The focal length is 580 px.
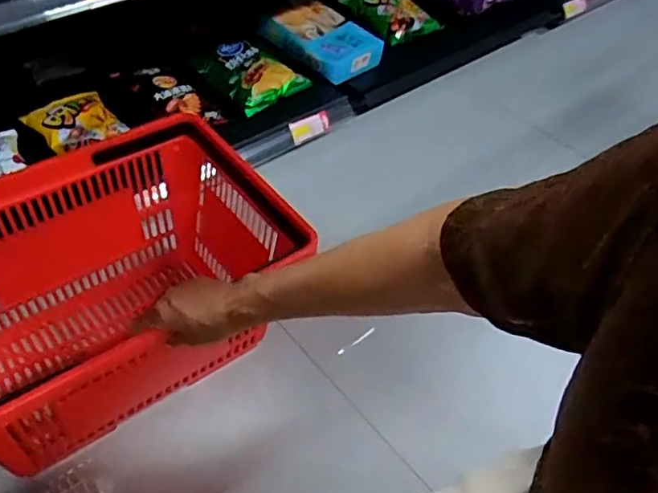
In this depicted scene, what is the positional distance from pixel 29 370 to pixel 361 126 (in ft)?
2.508

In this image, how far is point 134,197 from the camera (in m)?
0.877

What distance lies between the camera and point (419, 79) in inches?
53.84

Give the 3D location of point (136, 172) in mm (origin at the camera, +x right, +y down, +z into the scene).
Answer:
(-285, -110, 841)

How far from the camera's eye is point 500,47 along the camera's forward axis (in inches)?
57.45

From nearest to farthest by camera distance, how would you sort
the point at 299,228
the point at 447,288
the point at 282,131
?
the point at 447,288, the point at 299,228, the point at 282,131

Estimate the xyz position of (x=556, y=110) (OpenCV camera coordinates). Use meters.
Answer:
(0.629, -0.378, 1.721)

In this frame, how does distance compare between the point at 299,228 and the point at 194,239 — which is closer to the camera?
the point at 299,228

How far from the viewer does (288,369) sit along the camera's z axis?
2.831 feet

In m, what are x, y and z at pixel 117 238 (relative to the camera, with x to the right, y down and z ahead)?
(-0.336, -0.013, 0.896)

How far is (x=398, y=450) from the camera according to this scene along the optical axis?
84.5 cm

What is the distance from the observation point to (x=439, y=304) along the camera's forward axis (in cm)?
48.5

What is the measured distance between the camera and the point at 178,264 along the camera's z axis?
96.9cm

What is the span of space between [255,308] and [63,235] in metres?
0.424

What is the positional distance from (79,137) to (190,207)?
0.228 meters

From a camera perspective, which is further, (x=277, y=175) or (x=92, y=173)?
(x=277, y=175)

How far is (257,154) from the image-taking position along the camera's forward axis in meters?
1.134

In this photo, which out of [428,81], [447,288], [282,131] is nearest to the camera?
[447,288]

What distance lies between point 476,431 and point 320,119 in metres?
0.644

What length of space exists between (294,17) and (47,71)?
501 millimetres

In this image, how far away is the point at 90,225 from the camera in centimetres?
84.5

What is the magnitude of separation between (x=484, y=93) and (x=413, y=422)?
0.982 m

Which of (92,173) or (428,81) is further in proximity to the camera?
(428,81)
